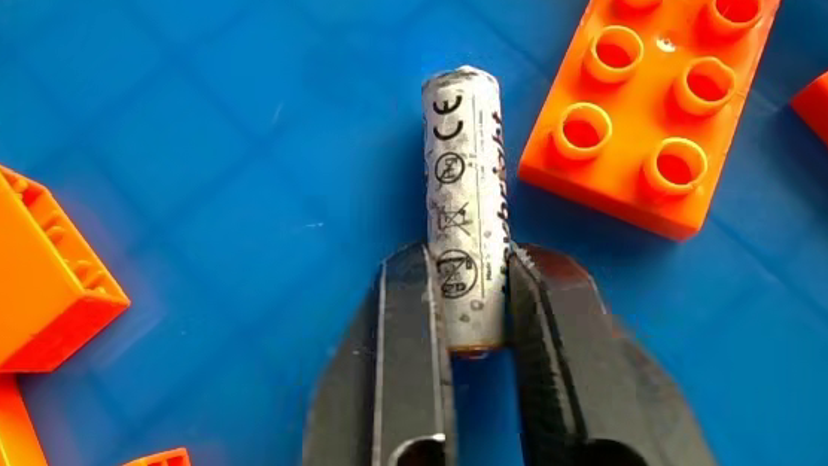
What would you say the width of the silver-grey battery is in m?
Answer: 0.014 m
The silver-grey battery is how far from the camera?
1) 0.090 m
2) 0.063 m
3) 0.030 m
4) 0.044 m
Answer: 1) 0.090 m
